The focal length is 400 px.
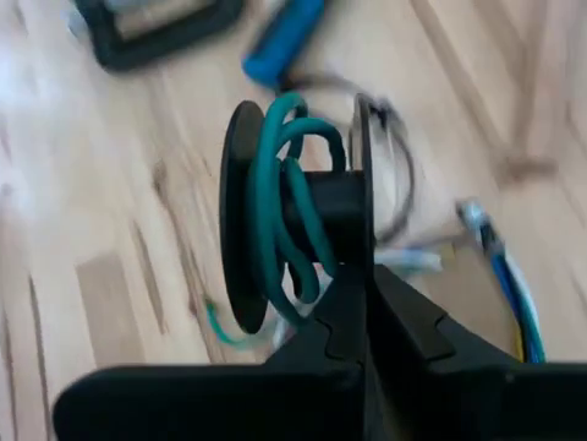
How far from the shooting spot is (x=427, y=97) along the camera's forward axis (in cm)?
28.2

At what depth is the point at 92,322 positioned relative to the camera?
0.33 m

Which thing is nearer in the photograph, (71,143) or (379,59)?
(379,59)

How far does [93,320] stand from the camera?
13.10 inches

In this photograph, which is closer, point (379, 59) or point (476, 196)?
point (476, 196)

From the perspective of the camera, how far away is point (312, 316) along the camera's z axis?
0.240 ft

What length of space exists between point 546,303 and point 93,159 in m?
0.37

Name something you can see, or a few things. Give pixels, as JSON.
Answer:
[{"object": "teal-green cord", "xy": [279, 201]}]

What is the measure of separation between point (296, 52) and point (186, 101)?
106 mm

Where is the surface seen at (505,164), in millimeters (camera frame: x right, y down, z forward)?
(144, -38, 258)

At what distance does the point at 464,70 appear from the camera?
277mm

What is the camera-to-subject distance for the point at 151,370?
0.04 metres

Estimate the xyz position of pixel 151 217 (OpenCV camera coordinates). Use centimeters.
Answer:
(-11.6, -0.3, 33.3)

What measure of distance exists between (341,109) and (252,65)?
0.07m

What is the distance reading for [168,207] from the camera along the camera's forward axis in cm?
33.0

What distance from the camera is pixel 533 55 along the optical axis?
0.24 meters

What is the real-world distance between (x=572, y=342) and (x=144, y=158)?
34.2 centimetres

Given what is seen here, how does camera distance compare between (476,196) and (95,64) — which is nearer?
(476,196)
